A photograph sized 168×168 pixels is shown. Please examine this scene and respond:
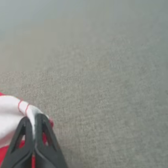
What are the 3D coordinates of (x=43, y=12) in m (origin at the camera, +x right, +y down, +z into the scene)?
(-0.134, -0.233, 0.670)

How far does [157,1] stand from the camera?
262 millimetres

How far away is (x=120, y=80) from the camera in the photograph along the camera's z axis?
0.602 feet

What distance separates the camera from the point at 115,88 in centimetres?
17.8

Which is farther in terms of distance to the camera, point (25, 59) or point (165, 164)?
point (25, 59)

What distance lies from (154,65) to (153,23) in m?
0.07

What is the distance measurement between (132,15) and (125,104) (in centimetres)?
13.4

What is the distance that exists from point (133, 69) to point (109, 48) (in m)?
0.04

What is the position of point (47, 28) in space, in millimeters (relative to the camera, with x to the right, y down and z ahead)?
(-58, -89, 325)

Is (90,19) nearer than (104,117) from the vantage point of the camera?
No

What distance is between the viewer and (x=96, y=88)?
18.4 centimetres

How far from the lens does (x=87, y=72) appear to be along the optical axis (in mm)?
205

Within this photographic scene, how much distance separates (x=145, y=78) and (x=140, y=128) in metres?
0.05

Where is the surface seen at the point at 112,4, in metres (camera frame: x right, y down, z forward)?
(0.036, -0.106, 0.300)

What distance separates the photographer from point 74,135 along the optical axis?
0.16 metres

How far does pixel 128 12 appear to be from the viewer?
0.27m

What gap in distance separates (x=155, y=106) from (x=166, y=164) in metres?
0.04

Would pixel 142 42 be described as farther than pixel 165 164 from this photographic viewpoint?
Yes

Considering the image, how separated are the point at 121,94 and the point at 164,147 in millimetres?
52

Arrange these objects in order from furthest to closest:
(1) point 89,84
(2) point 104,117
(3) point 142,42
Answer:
(3) point 142,42 > (1) point 89,84 > (2) point 104,117

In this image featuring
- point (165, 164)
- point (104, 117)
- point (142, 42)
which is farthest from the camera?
point (142, 42)

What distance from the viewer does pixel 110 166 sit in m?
0.13

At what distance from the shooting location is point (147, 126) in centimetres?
14.7
